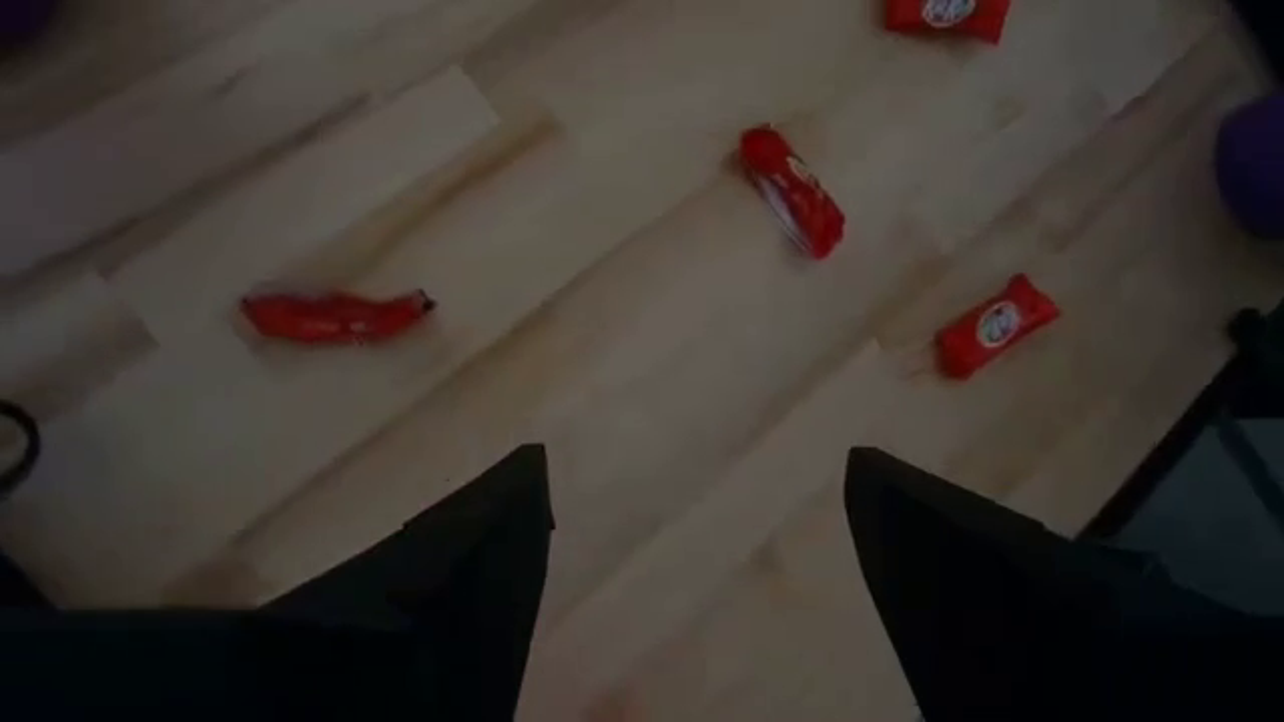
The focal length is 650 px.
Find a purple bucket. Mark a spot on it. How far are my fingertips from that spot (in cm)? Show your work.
Where the fingertips would meet: at (706, 481), depth: about 11.0 cm
Purple bucket: at (1250, 141), depth: about 47.1 cm
Forward = object depth - fingertip depth = 47.1 - 11.0 = 36.1 cm
Right of the fingertips: about 43.2 cm
Down from the fingertips: about -18.4 cm
Distance = sqrt(forward^2 + right^2 + down^2) = sqrt(36.1^2 + 43.2^2 + (-18.4)^2) = 59.2 cm
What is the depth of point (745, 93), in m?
0.40
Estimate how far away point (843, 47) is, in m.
0.42
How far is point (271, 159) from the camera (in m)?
0.33
